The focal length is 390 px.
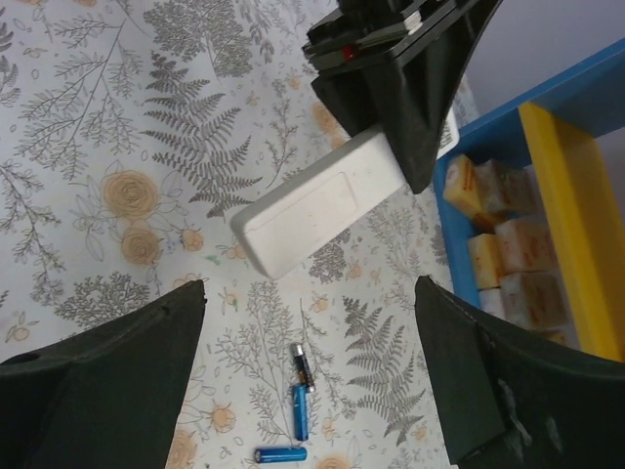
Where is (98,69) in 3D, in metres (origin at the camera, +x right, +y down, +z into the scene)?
(-0.171, -0.134, 0.302)

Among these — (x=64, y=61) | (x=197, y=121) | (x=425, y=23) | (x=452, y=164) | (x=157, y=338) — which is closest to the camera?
(x=157, y=338)

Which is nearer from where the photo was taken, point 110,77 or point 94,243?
point 94,243

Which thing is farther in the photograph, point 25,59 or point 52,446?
point 25,59

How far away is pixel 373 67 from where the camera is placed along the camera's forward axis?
17.5 centimetres

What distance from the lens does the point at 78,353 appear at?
3.06 inches

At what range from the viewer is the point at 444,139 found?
23.0cm

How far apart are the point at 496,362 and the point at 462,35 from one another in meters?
0.178

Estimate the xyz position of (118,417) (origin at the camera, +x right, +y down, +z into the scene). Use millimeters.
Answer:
(-43, 39, 84)

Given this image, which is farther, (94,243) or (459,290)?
(459,290)

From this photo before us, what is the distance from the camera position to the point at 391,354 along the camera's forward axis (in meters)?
0.403

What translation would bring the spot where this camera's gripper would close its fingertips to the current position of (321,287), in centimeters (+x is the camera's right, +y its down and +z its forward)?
(1.0, 2.8, 22.3)

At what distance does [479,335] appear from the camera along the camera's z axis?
0.302 feet

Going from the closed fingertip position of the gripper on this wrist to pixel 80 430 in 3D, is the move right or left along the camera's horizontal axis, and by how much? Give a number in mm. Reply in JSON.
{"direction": "left", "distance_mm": 42}

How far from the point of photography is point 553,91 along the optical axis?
0.418 m

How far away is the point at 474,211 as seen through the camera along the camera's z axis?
0.515m

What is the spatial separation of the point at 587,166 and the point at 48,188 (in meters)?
0.584

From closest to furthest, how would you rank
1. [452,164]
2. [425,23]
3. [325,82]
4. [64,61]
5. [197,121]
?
[425,23]
[325,82]
[64,61]
[197,121]
[452,164]

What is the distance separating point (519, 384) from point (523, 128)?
440mm

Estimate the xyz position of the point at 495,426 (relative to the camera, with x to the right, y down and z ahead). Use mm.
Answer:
(40, 42, 84)

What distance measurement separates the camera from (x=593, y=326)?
376 millimetres

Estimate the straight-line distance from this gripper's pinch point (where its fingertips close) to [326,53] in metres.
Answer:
0.123

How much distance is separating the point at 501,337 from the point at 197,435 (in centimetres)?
25.5

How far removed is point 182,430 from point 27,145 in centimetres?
22.5

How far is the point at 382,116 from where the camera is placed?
0.638 feet

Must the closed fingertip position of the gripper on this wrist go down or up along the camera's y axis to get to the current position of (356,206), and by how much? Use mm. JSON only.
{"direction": "up", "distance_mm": 36}

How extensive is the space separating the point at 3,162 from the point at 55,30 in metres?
0.117
